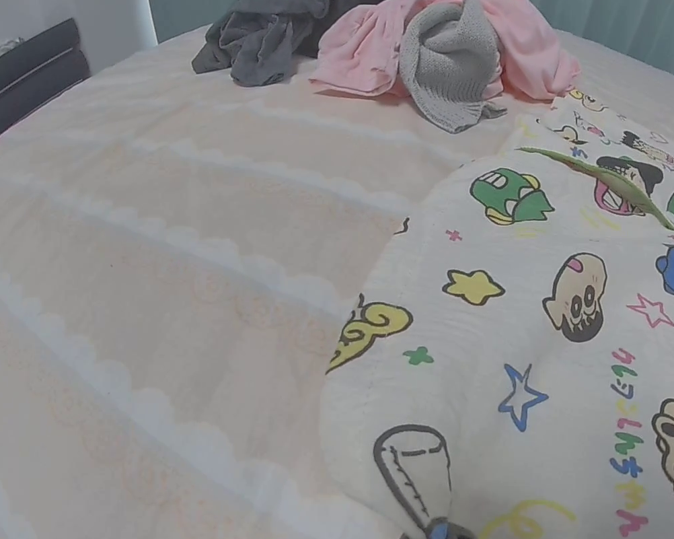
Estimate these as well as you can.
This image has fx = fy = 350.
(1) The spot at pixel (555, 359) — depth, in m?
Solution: about 0.108 m
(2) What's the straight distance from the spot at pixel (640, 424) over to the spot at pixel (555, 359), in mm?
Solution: about 41 mm
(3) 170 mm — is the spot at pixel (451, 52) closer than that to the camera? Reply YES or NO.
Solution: NO
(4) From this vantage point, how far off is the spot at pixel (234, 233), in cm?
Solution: about 19.3 cm
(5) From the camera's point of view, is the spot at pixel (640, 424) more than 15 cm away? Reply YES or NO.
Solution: NO
